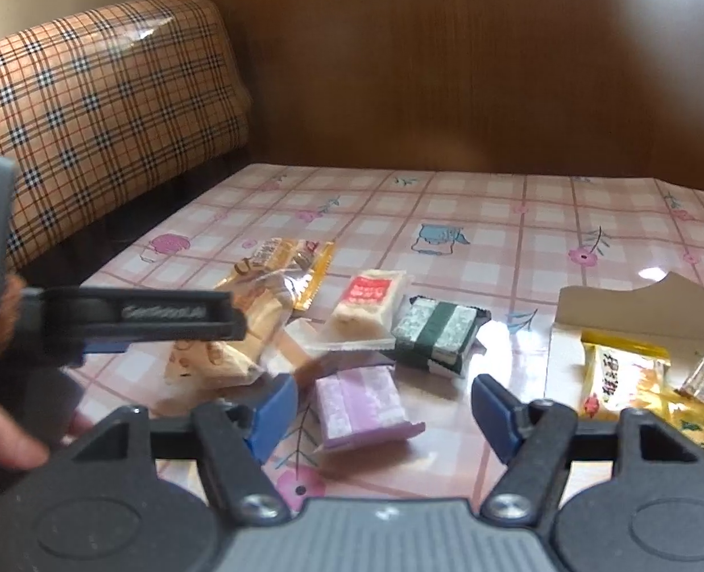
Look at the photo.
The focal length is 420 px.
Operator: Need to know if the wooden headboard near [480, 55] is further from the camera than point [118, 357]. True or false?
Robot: True.
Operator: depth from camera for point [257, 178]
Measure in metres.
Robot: It's roughly 0.612 m from the lens.
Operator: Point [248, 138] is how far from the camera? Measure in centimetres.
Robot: Approximately 116.4 cm.
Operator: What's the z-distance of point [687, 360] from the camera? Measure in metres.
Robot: 0.216 m from the camera.
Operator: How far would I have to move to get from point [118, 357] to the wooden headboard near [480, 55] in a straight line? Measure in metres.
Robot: Looks like 0.883 m.
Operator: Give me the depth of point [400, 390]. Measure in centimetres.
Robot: It's roughly 25.5 cm from the lens.
